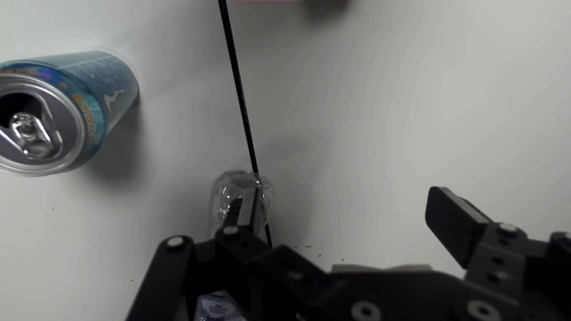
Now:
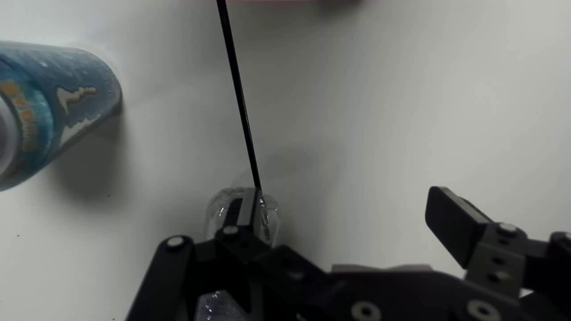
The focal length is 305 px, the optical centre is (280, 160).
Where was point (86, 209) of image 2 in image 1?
[109, 187]
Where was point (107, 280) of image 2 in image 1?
[127, 248]
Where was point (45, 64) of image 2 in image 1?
[93, 76]
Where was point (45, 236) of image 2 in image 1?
[75, 210]
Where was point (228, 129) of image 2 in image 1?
[230, 119]
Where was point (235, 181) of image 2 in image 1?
[236, 165]
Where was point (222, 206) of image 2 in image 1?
[225, 185]
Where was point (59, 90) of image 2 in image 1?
[105, 96]
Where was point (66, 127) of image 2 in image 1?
[110, 124]
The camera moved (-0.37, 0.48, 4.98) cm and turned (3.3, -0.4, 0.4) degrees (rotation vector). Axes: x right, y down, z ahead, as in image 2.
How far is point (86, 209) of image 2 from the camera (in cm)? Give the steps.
Match in image 1: (109, 187)
Lens distortion: small
With the camera's turn undone = (109, 187) rotated by (-3.3, 0.4, -0.4) degrees = (111, 206)
Disparity in x = 111 - 86 = 25 px
Pixels from centre = 111 - 280 = -169 px
Depth = (focal length * move right - pixels from centre * move ahead) / disparity = (305 * (-0.37) - (-169) * 4.98) / 25 = (-112.85 - (-841.62)) / 25 = 728.77 / 25 = 29.2 cm
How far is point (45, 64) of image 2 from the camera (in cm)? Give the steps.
Match in image 1: (93, 76)
Lens distortion: small
With the camera's turn undone = (93, 76) rotated by (-3.3, 0.4, -0.4) degrees = (98, 96)
Disparity in x = 98 - 45 = 53 px
Pixels from centre = 98 - 280 = -182 px
Depth = (focal length * move right - pixels from centre * move ahead) / disparity = (305 * (-0.37) - (-182) * 4.98) / 53 = (-112.85 - (-906.36)) / 53 = 793.51 / 53 = 15.0 cm
